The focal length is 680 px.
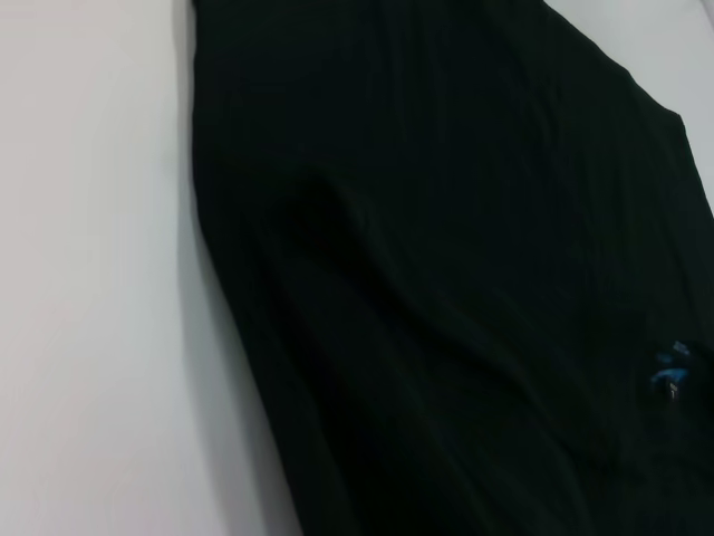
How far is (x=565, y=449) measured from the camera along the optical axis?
27.9 cm

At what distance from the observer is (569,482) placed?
0.883 feet

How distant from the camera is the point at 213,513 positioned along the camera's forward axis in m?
0.168

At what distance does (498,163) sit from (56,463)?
263mm

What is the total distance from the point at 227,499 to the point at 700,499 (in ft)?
0.912

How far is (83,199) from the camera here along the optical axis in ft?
0.586

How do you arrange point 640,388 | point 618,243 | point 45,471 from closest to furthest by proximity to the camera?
1. point 45,471
2. point 640,388
3. point 618,243

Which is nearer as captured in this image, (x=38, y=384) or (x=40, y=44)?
(x=38, y=384)

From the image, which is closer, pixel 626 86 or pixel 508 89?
pixel 508 89

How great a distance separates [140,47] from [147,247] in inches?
2.75

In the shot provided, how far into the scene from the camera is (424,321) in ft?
0.807

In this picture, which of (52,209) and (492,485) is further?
(492,485)

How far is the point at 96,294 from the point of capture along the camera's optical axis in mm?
170

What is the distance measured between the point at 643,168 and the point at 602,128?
54 mm

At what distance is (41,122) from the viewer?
179 mm

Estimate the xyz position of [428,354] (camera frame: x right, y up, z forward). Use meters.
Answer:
(0.029, -0.029, 0.243)

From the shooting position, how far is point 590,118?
470 mm

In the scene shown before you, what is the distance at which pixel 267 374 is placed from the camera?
0.642 ft

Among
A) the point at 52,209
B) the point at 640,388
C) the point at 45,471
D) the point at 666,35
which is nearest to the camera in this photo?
the point at 45,471

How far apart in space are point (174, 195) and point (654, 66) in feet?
1.967

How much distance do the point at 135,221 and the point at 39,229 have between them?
26 mm

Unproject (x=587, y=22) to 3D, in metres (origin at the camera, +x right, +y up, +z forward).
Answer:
(0.195, 0.205, 0.563)

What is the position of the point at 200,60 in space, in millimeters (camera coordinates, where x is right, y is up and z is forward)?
(-50, 71, 229)
